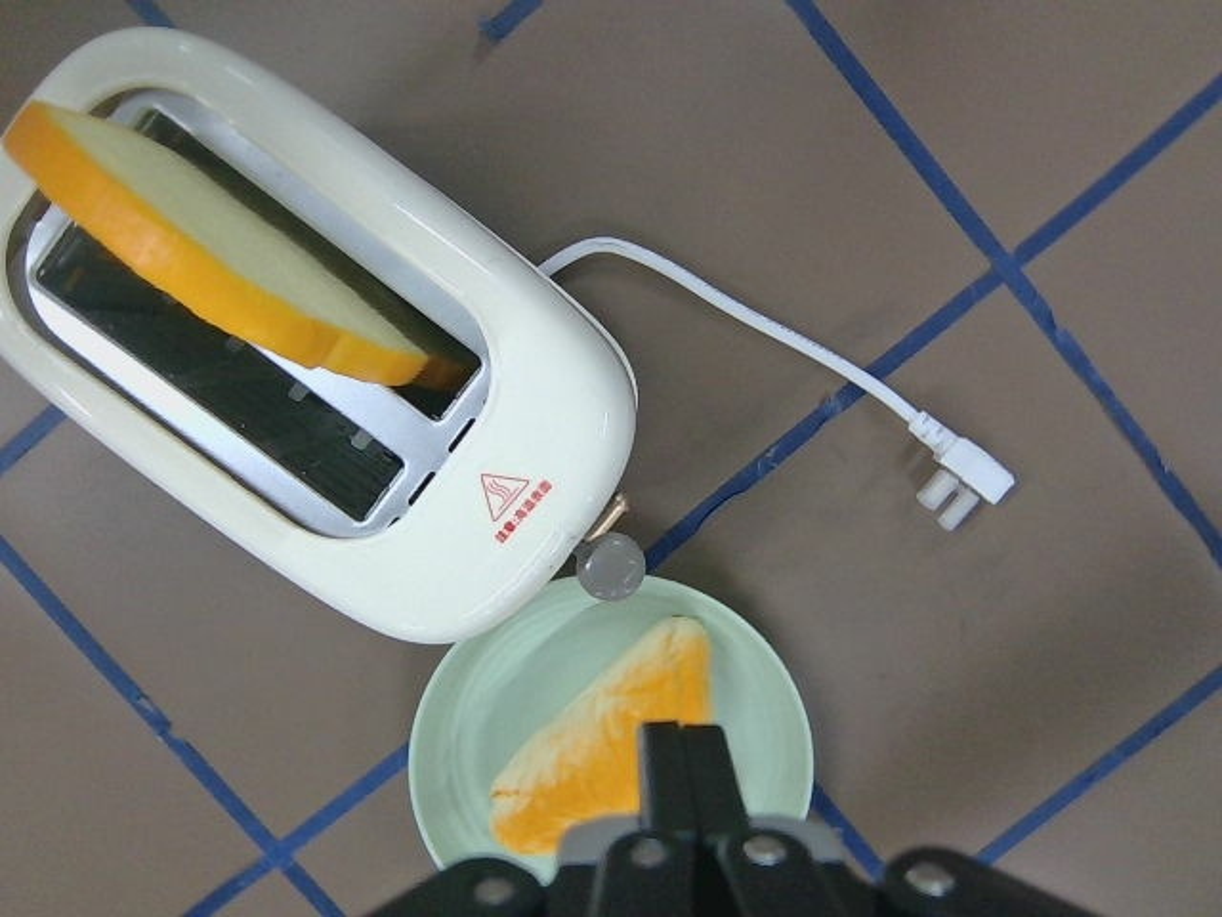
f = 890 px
The true width of the round grey knob @ (613, 558) is 0.9 inches.
The round grey knob @ (613, 558) appears at a camera distance of 11.9 inches.
